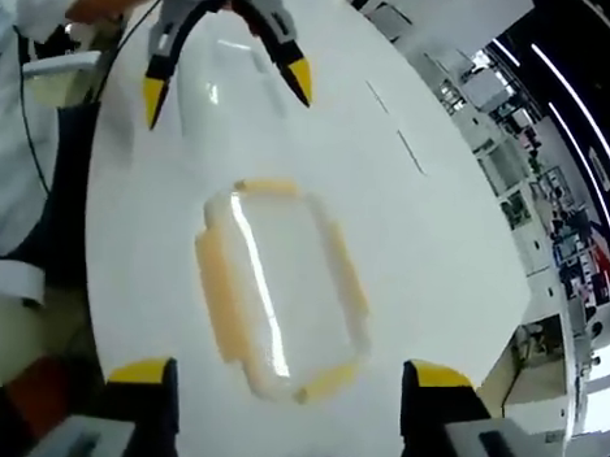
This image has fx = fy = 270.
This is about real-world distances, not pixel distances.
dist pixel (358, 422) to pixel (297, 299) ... 15.2 centimetres
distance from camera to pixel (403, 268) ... 36.8 centimetres
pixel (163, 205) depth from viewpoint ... 22.7 centimetres
